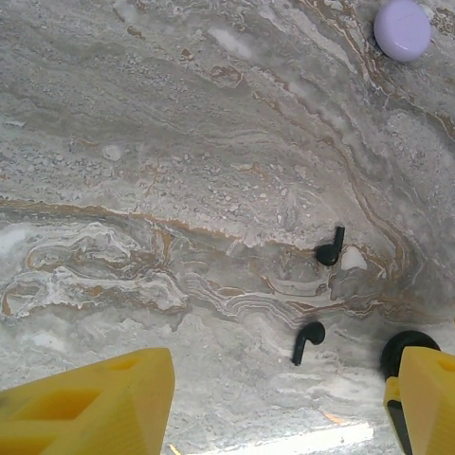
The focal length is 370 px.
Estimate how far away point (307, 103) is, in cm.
27.9
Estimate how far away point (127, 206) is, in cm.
22.9
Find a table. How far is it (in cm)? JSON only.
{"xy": [162, 142], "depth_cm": 24.0}
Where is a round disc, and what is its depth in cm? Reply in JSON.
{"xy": [402, 29], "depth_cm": 29.1}
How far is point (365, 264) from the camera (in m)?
0.280
